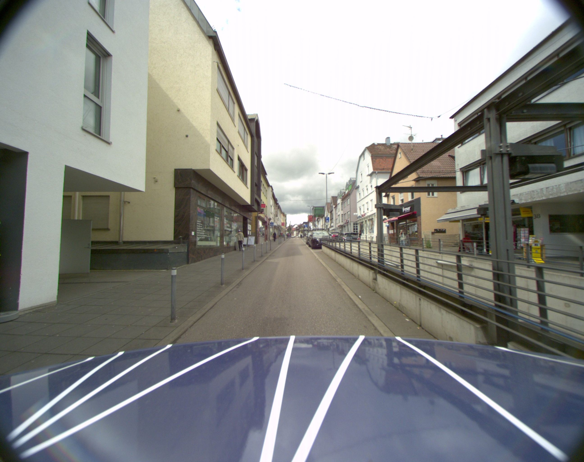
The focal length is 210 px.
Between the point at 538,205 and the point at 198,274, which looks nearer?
the point at 198,274

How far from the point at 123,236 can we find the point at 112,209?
136 cm

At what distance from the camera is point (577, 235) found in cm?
1003

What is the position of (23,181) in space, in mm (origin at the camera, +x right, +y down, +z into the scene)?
(-4887, -939, 3722)

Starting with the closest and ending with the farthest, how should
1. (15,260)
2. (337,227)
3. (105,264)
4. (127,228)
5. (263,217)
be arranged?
(15,260) < (105,264) < (127,228) < (263,217) < (337,227)

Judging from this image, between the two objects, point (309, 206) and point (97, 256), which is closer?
point (97, 256)

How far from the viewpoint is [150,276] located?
747cm

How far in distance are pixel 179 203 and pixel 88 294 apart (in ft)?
16.2

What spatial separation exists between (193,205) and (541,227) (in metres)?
17.0

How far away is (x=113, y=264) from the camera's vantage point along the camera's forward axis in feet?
25.7

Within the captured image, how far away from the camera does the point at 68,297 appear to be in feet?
16.9

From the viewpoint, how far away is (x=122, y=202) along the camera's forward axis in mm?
9272

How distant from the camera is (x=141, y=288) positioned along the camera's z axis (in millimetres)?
5989

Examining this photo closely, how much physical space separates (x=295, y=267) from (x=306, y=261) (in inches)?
80.9

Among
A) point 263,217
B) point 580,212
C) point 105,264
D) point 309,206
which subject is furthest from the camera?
point 309,206

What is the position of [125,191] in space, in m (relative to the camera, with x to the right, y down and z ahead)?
(-4.87, -1.22, 5.97)

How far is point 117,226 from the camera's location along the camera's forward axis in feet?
30.7

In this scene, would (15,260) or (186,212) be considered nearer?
(15,260)

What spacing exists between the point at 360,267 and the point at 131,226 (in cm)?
1000

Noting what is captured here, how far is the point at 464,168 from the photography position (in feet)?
48.8

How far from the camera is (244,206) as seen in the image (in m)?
18.2

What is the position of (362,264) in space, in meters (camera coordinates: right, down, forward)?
(1.99, 0.90, 5.90)

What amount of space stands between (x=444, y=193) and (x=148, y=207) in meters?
11.2
